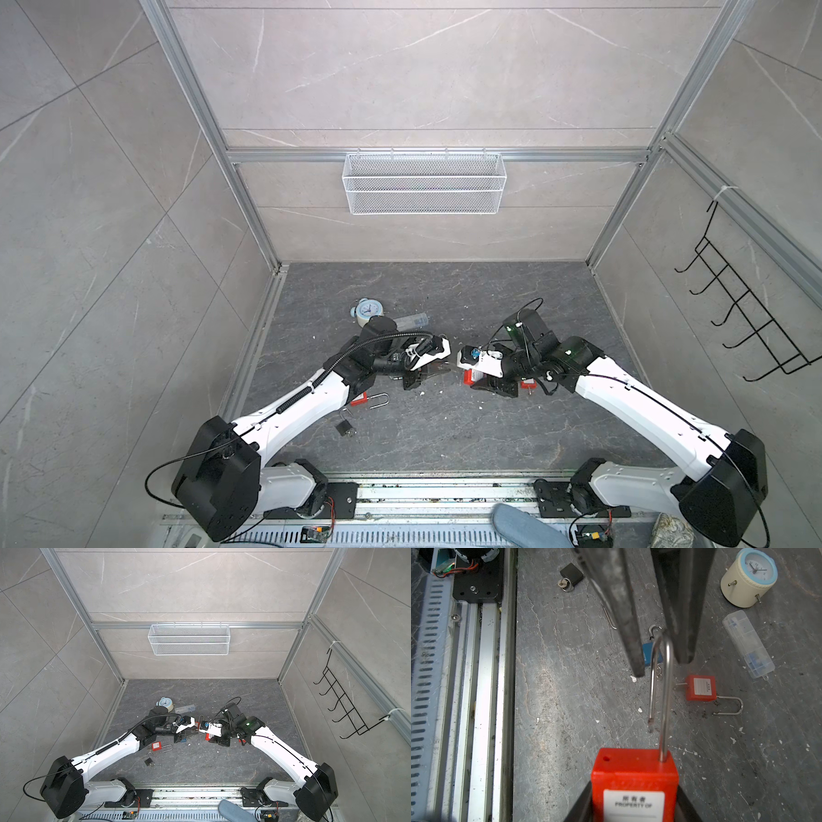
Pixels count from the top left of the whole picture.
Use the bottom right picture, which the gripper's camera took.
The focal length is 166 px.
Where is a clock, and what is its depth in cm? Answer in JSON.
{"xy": [749, 577], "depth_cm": 29.6}
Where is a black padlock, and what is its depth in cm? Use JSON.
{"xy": [572, 574], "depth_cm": 31.1}
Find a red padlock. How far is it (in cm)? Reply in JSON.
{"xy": [634, 776], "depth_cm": 7.2}
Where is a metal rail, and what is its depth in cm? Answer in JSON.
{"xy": [483, 699], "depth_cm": 25.6}
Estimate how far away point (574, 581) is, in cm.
30.8
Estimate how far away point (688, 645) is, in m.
0.073
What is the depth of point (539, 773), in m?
0.242
